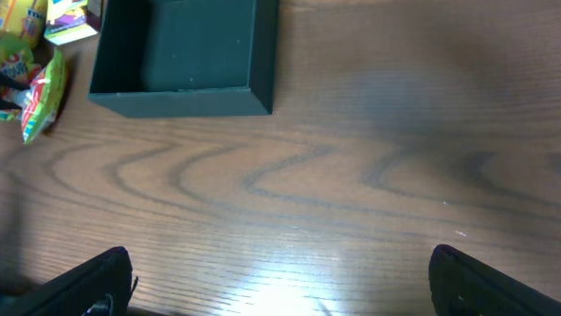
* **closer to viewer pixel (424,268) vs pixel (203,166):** pixel (424,268)
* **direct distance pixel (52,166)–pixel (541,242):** 58.8cm
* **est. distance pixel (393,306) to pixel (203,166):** 25.8cm
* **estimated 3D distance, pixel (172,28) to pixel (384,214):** 37.2cm
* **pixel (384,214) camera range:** 32.0cm
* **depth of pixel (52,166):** 42.9cm
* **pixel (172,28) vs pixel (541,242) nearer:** pixel (541,242)
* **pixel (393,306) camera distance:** 30.0cm
